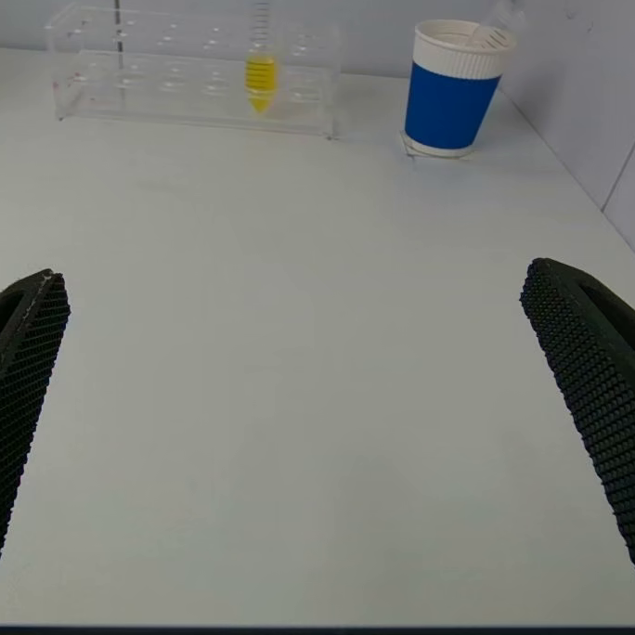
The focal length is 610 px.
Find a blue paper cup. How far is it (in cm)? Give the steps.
Position in the image: (456, 74)
Opposite edges: (451, 156), (467, 21)
Apparent size = sqrt((467 - 451)**2 + (156 - 21)**2) = 136 px
Physical size ~ 11.0 cm
Distance = focal length * physical size / apparent size = 610 * 11.0 / 136 = 49.3 cm
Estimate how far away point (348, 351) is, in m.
0.310
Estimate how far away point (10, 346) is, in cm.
10.1
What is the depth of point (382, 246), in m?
0.390
